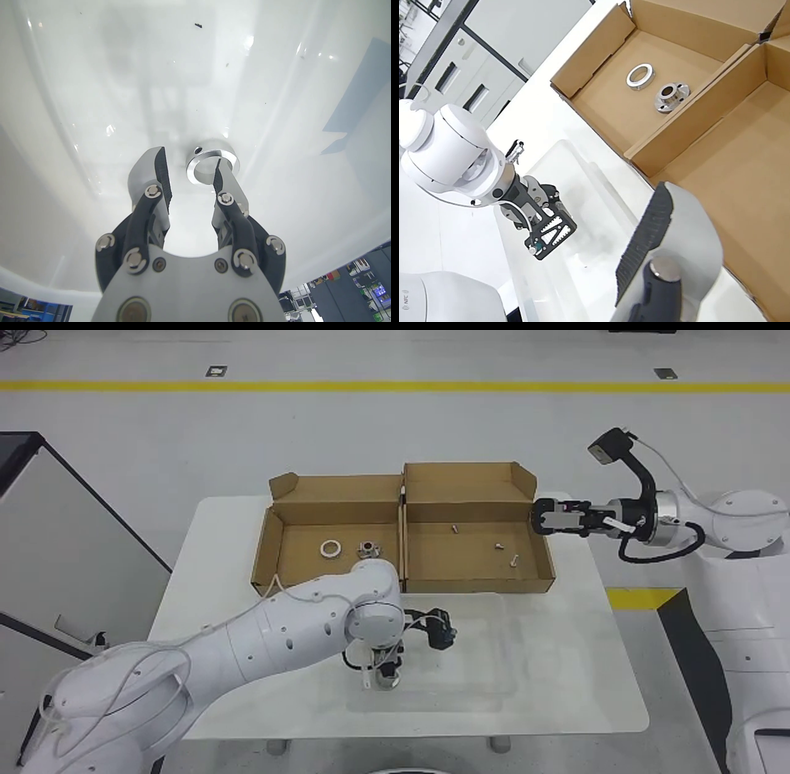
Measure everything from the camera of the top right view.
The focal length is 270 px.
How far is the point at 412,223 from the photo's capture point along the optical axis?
106.44 inches

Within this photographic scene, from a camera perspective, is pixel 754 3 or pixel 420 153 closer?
pixel 420 153

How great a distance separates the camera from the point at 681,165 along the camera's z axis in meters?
0.445

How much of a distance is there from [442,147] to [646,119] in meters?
0.353

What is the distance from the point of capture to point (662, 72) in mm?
555

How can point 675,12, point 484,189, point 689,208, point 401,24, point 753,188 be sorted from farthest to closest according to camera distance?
point 401,24 > point 675,12 > point 753,188 > point 484,189 > point 689,208

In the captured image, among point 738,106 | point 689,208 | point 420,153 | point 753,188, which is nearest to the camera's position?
point 689,208

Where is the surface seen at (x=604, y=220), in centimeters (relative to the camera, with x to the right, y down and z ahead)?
(1.1, 10.2, 46.8)

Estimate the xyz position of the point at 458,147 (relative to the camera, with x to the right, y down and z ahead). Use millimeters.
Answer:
(-160, -18, 294)

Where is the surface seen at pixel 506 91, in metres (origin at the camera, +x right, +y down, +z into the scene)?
(-0.383, -0.298, 1.138)

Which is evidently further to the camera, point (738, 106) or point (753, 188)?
point (738, 106)

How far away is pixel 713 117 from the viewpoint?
0.440 m

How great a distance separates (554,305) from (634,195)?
0.230 m

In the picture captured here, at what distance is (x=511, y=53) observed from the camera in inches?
41.52

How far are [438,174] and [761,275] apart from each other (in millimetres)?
389

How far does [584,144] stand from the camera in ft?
1.907

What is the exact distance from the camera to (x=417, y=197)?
9.503 feet

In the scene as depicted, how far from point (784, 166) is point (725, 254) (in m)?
0.126

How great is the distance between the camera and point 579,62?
63.7cm

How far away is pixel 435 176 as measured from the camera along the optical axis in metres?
0.295

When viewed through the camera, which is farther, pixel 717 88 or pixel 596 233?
pixel 596 233

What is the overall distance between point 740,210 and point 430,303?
0.506 m

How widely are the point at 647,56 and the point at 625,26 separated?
10.2cm
